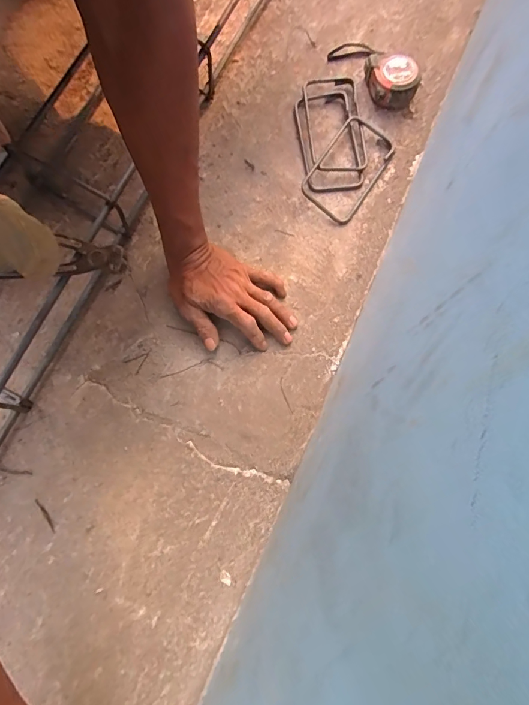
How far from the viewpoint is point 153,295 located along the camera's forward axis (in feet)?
1.61

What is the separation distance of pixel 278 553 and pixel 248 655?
0.08 metres

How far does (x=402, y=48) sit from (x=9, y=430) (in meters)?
0.76

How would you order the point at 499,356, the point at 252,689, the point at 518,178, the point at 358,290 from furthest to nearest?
1. the point at 358,290
2. the point at 252,689
3. the point at 518,178
4. the point at 499,356

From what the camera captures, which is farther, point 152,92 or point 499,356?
point 152,92

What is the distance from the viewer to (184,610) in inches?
16.85

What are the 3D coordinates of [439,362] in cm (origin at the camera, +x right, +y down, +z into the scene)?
(9.6, 0.6, 21.3)

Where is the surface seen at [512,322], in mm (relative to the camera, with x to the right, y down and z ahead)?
(105, -13, 163)

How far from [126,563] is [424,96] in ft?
2.42

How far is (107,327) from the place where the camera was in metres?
0.48

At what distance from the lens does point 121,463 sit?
0.45 metres

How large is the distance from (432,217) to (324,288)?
0.17m

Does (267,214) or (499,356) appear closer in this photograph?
(499,356)

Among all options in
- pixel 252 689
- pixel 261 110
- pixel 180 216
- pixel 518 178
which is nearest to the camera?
pixel 518 178

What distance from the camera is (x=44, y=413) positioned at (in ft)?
1.51

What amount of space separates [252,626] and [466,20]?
2.787 ft

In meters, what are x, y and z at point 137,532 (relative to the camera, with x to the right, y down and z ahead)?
(-0.145, 0.206, 0.441)

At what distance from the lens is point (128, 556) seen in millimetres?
437

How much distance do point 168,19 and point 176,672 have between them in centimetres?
60.5

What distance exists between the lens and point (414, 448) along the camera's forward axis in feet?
0.65

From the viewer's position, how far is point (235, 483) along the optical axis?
0.45 meters

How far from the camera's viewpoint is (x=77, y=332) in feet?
1.57

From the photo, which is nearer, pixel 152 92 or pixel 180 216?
pixel 152 92
